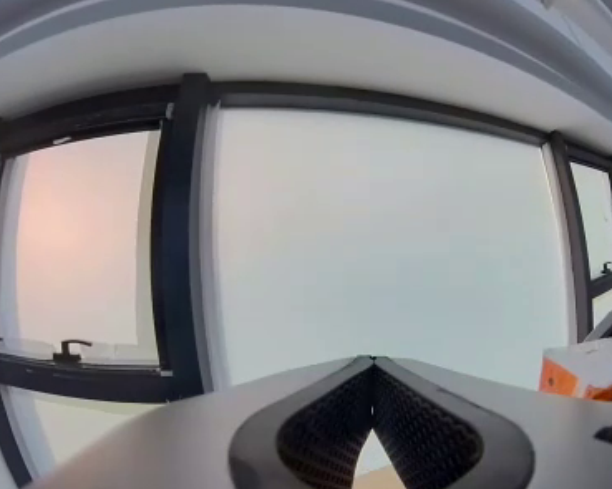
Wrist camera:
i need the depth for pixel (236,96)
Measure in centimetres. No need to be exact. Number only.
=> 77
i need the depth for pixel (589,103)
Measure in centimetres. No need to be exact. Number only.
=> 59
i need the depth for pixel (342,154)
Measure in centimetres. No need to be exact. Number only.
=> 82
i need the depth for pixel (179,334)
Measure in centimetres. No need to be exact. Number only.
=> 63
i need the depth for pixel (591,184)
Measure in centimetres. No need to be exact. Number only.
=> 92
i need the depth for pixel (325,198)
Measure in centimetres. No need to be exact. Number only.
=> 80
